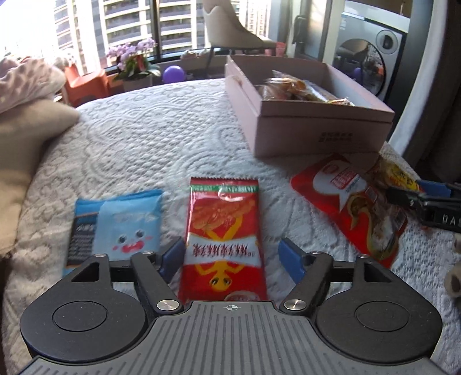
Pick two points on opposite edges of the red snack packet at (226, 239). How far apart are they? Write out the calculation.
Physical size ~ 5.3 cm
Edge pixels: (186, 239), (261, 239)
Apparent size = 261 - 186 = 75 px
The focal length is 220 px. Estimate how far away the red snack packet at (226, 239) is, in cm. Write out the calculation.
Distance from the camera = focal length * physical size / apparent size = 220 * 5.3 / 75 = 15.5 cm
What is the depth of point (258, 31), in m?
2.018
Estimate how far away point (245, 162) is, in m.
0.227
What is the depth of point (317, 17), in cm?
141.0
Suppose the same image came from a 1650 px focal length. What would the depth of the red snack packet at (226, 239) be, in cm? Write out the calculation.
Distance from the camera = focal length * physical size / apparent size = 1650 * 5.3 / 75 = 116.6 cm
